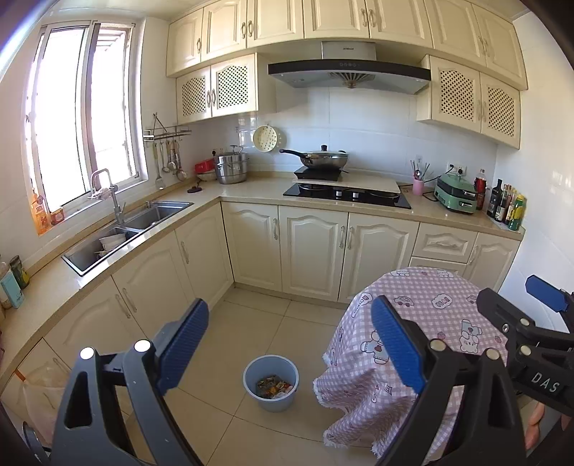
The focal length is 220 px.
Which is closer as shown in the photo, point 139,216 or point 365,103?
point 139,216

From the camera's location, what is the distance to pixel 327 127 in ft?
4.864

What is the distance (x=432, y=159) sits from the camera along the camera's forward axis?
4.304 feet

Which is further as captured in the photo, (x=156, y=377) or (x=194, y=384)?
(x=194, y=384)

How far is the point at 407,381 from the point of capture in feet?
0.231

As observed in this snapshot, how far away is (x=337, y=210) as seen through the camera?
1177 mm

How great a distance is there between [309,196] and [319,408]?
3.911ft

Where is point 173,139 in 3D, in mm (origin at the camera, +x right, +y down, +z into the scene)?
(-942, -816, 1487)

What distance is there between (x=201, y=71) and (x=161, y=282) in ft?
5.023

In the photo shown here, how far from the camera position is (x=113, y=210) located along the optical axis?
3.569 feet

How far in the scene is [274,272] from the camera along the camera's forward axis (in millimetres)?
1533

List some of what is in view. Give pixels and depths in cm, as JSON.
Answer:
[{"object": "blue bin", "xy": [271, 381], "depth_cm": 97.2}, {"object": "sink", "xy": [143, 222], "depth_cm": 121.5}, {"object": "kitchen counter", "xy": [250, 189], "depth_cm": 146.9}]

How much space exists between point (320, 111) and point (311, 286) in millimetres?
1280

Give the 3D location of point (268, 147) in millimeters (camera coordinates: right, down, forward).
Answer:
(-163, -735, 1648)

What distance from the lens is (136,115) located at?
1124 millimetres

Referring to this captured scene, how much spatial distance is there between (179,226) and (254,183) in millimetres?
735

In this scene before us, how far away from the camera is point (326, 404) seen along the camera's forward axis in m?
0.664

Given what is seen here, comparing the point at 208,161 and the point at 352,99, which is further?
the point at 208,161
